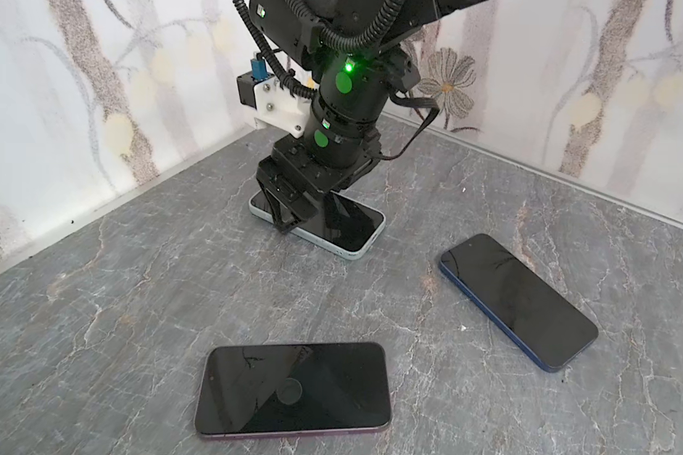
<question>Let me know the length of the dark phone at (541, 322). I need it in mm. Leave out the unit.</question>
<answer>143</answer>
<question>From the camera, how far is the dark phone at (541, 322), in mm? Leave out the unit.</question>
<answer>374</answer>
